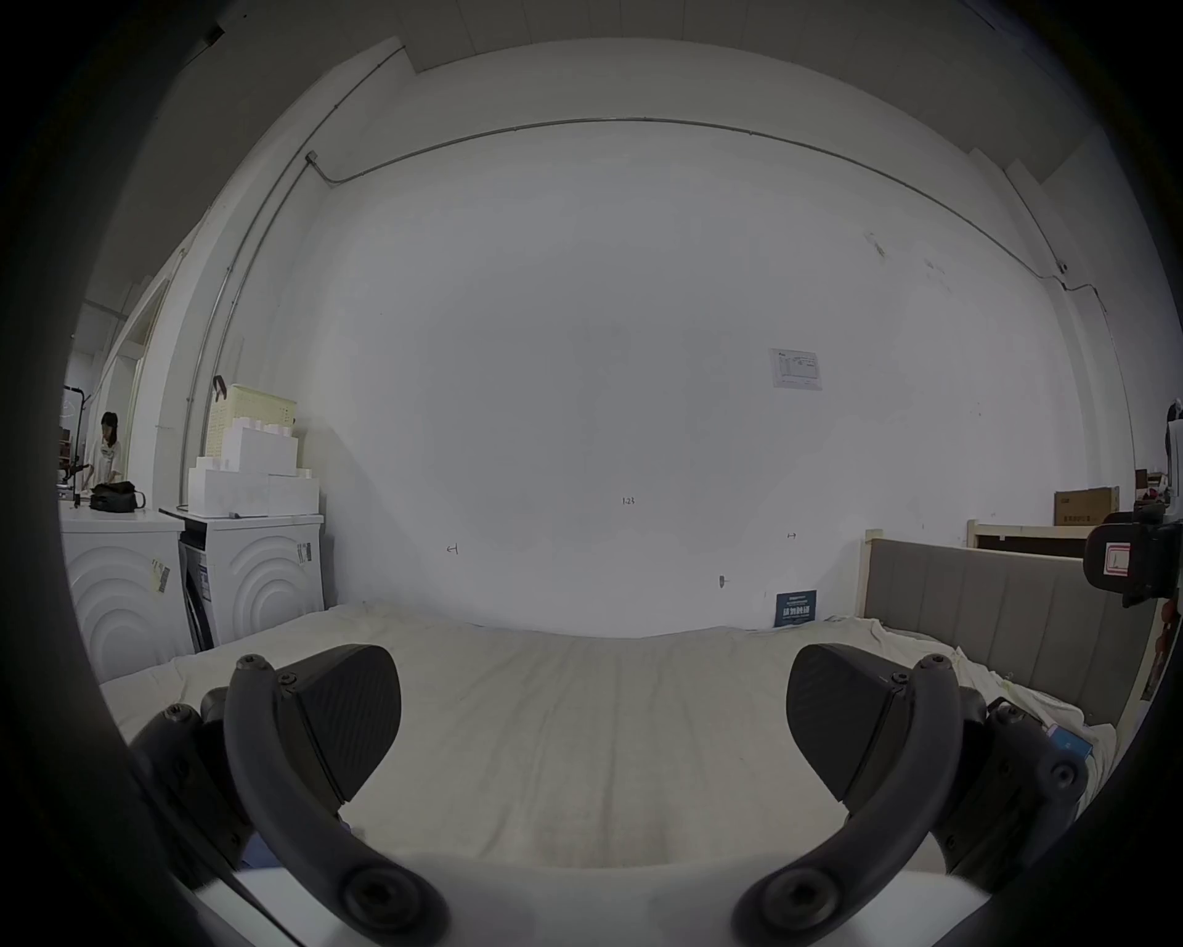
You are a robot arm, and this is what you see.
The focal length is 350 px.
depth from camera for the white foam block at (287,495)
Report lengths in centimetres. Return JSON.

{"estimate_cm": 101.2}

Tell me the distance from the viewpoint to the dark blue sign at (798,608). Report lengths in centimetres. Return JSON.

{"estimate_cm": 111.4}

